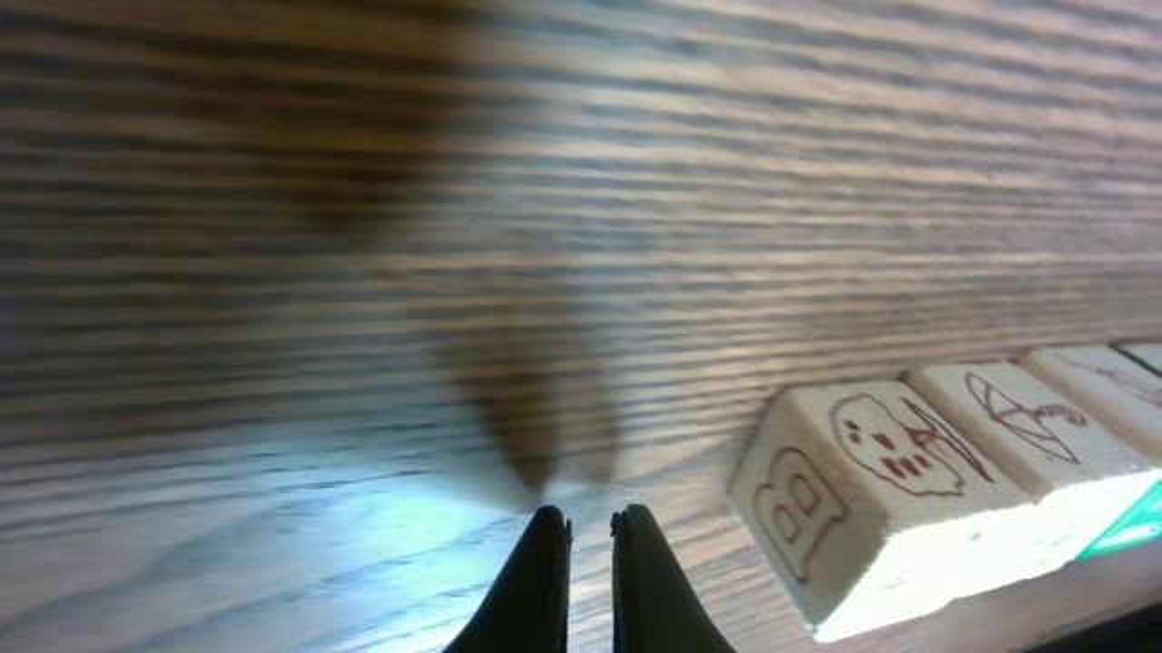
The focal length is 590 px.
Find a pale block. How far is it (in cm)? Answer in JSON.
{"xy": [881, 510], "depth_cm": 8.5}
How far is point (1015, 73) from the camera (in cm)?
7.8
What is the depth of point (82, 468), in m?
0.069
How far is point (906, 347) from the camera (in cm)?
10.8
